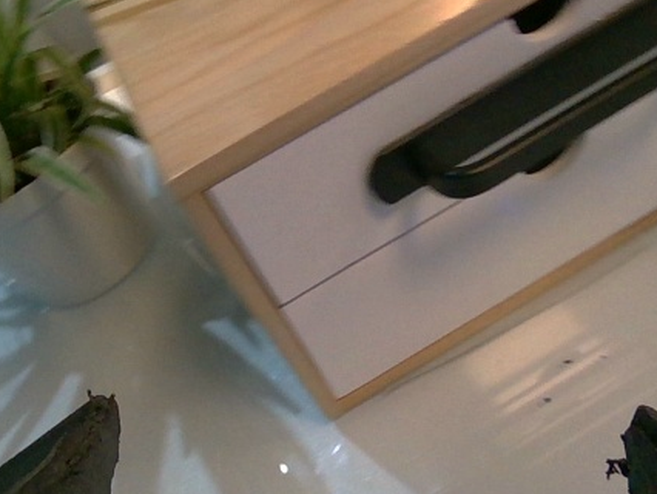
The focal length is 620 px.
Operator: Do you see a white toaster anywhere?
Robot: no
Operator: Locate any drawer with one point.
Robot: (x=312, y=209)
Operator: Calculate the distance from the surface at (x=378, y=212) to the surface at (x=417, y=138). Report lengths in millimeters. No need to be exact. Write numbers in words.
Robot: thirty-nine millimetres
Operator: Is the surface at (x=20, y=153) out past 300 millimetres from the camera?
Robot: yes
